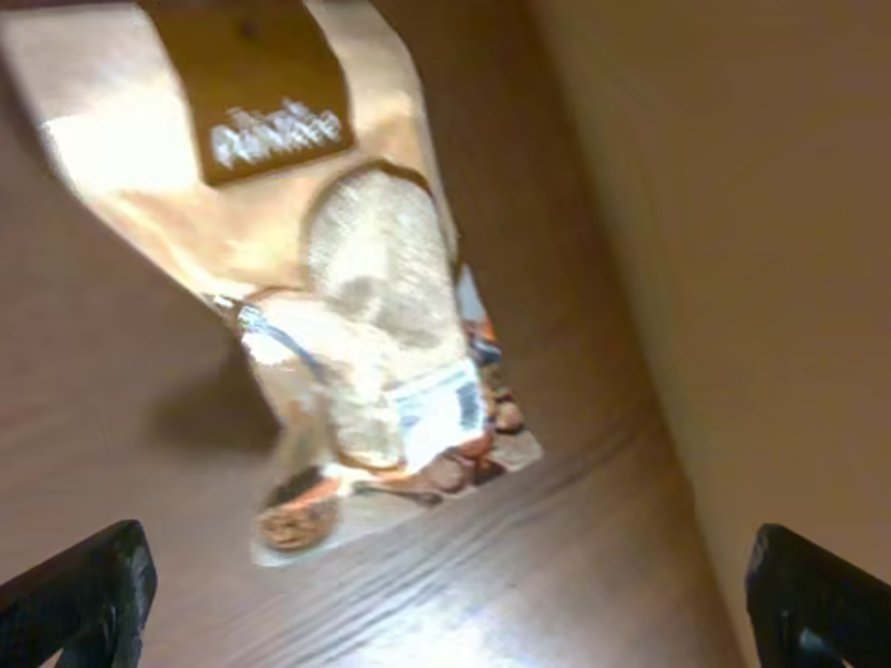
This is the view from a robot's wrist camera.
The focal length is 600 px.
Compute the distance from the fingertips to the beige snack bag @ (336,279). Give it in cm.
Answer:
16.7 cm away.
